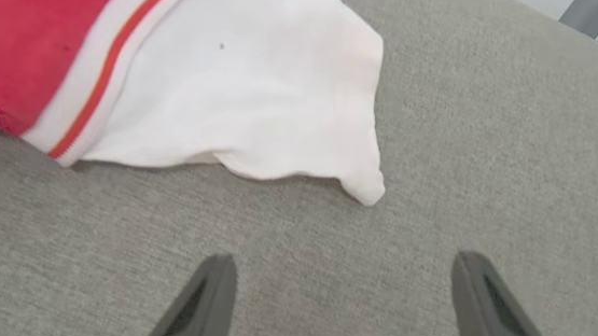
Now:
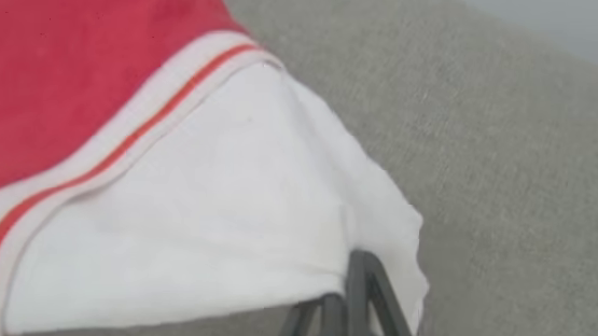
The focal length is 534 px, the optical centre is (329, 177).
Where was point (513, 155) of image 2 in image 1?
[453, 33]
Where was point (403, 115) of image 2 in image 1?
[364, 1]
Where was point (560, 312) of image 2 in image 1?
[507, 137]
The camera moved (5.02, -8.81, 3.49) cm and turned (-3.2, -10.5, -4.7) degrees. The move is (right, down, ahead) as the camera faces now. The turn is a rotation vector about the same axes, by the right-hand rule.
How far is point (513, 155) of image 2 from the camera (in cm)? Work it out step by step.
In image 1: (453, 33)
Lens distortion: small
Corrected for the turn = (453, 33) rotated by (3.2, 10.5, 4.7) degrees = (579, 6)
Shift in y = 6 − 155 = -149 px
Pixels from centre = 6 − 177 = -171 px
Depth = (focal length × move down − pixels from centre × move ahead) ÷ shift = (534 × (-8.81) − (-171) × 3.49) ÷ (-149) = (-4704.54 − (-596.79)) ÷ (-149) = -4107.75 ÷ (-149) = 27.6 cm
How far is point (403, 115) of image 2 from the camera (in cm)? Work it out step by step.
In image 1: (364, 1)
Lens distortion: small
Corrected for the turn = (364, 1) rotated by (3.2, 10.5, 4.7) degrees = (483, -31)
Shift in y = -31 − 115 = -146 px
Pixels from centre = -31 − 177 = -208 px
Depth = (focal length × move down − pixels from centre × move ahead) ÷ shift = (534 × (-8.81) − (-208) × 3.49) ÷ (-146) = (-4704.54 − (-725.92)) ÷ (-146) = -3978.62 ÷ (-146) = 27.3 cm
